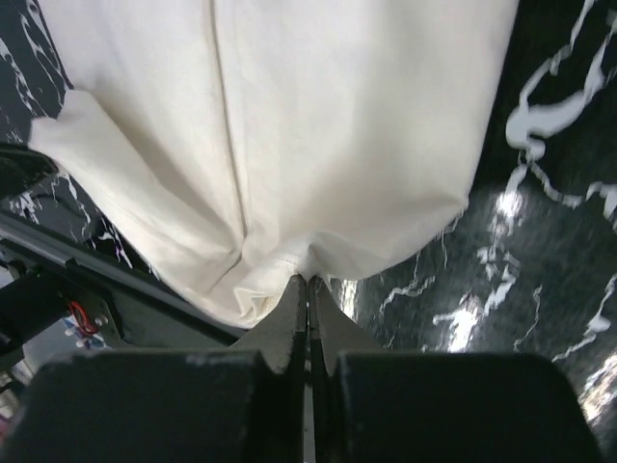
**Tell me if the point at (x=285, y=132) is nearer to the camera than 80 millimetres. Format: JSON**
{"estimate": false}

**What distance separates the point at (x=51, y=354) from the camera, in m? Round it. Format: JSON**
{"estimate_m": 0.63}

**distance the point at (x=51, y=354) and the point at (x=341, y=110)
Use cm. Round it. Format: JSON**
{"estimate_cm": 70}

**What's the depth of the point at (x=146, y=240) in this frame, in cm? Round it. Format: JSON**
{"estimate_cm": 24}

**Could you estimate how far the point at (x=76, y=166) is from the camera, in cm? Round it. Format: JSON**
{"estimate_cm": 21}

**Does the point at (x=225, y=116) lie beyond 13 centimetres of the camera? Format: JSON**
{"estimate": true}

